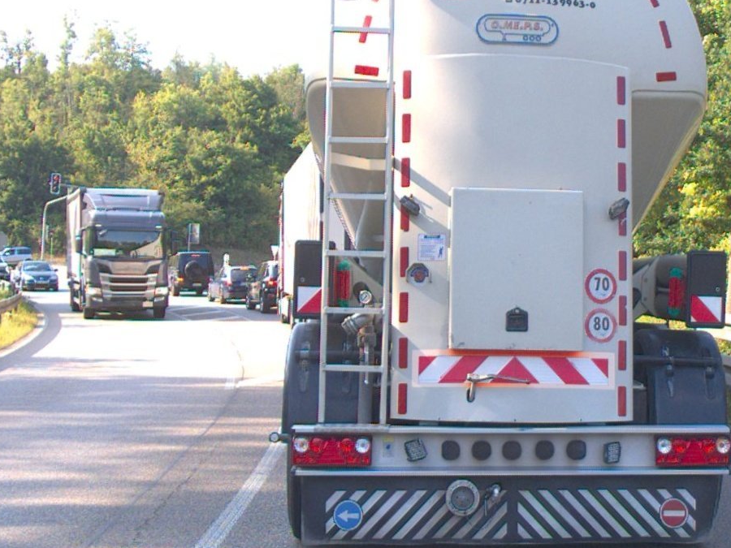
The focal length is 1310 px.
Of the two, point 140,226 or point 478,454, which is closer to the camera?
point 478,454

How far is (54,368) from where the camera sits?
883 inches

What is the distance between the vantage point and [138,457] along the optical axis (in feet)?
37.1

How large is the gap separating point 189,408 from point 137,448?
3611 mm

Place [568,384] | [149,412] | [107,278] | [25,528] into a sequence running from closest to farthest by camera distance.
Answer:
[568,384] < [25,528] < [149,412] < [107,278]

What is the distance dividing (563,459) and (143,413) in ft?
28.7

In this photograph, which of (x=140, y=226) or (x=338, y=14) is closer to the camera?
(x=338, y=14)

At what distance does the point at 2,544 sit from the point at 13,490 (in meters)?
2.01

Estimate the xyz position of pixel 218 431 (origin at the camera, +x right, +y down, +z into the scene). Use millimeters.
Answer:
(-1421, 1472, 13077)

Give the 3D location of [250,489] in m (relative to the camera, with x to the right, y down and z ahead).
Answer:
(-0.81, 1.48, 9.59)

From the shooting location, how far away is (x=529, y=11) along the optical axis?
737 centimetres

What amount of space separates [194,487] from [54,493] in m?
0.96

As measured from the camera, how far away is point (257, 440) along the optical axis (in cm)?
1253

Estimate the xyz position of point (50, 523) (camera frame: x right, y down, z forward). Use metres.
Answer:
(-1.92, 1.47, 8.36)

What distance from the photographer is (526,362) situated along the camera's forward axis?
708 cm

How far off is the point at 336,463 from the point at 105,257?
3452 cm

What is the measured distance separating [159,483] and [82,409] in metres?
5.80

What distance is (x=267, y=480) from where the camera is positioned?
10.1m

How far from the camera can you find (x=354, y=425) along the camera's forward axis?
7.18 metres

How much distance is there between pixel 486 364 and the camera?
23.1 feet

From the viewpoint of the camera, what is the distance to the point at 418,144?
24.2 feet

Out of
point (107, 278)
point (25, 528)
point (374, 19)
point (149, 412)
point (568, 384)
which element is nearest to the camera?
point (568, 384)

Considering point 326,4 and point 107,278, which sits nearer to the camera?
point 326,4
